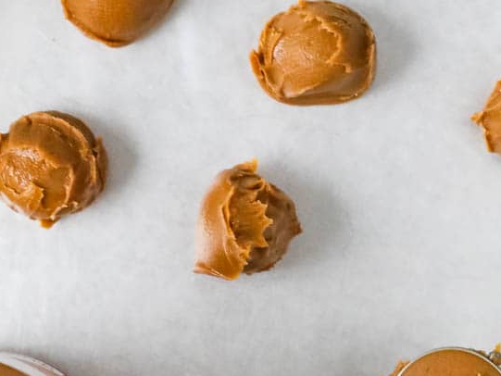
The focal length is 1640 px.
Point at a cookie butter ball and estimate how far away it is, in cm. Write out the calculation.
Position in the image: (315, 54)
Opposite edges: (250, 58), (375, 48)
Apparent size = sqrt((375 - 250)^2 + (58 - 48)^2) = 125 px
True size ≈ 3.1 cm
Distance from the camera = focal length * true size / apparent size = 1640 * 3.1 / 125 = 40.7 cm
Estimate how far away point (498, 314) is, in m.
0.424
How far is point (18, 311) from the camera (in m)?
0.425
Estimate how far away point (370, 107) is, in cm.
42.2
